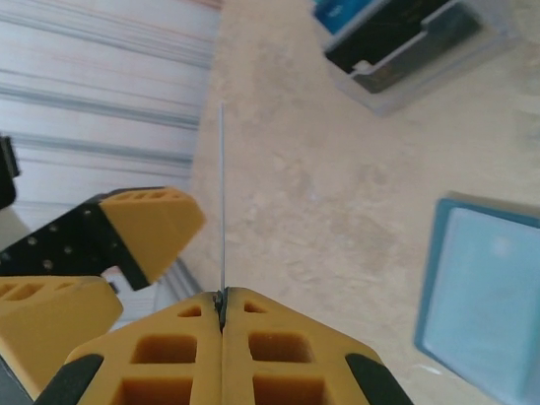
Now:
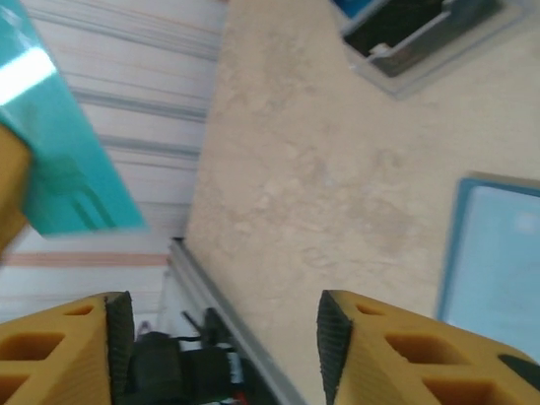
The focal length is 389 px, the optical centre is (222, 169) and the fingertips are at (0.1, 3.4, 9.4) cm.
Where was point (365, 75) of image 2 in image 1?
[347, 91]
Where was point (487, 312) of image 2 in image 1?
[463, 337]
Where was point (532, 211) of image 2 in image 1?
[507, 236]
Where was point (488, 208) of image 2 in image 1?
[465, 230]
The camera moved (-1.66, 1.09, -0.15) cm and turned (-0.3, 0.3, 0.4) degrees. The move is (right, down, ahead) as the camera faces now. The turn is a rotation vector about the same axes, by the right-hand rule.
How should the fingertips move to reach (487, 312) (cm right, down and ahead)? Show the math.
In image 1: (463, 337)
Lens distortion: small
With the camera's turn undone = (463, 337) rotated by (0.3, -0.3, -0.4) degrees = (461, 332)
Shift in x = 461 - 487 = -26 px
Pixels from centre = 461 - 222 = 239 px
Depth = (focal length * move right - pixels from centre * move ahead) / shift = (389 * (-1.66) - 239 * (-0.15)) / (-26) = (-645.74 - (-35.85)) / (-26) = -609.89 / (-26) = 23.5 cm
Right of the camera ~ 16.2 cm
Down from the camera ~ 8.8 cm
From the fingertips = (right, down, depth) - fingertips = (16.2, 8.8, 23.5) - (0.1, 3.4, 9.4) = (16.1, 5.4, 14.1) cm
Between the fingers? no
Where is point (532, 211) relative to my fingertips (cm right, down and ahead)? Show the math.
In image 1: (507, 236)
Lens distortion: small
With the camera's turn undone = (507, 236) rotated by (0.3, -0.3, -0.4) degrees = (504, 232)
Shift in x = 504 - 532 = -28 px
Pixels from centre = 504 - 222 = 282 px
Depth = (focal length * move right - pixels from centre * move ahead) / shift = (389 * (-1.66) - 282 * (-0.15)) / (-28) = (-645.74 - (-42.3)) / (-28) = -603.44 / (-28) = 21.6 cm
Right of the camera ~ 17.4 cm
Down from the camera ~ 2.4 cm
From the fingertips = (right, down, depth) - fingertips = (17.4, 2.4, 21.6) - (0.1, 3.4, 9.4) = (17.3, -1.0, 12.2) cm
Between the fingers? no
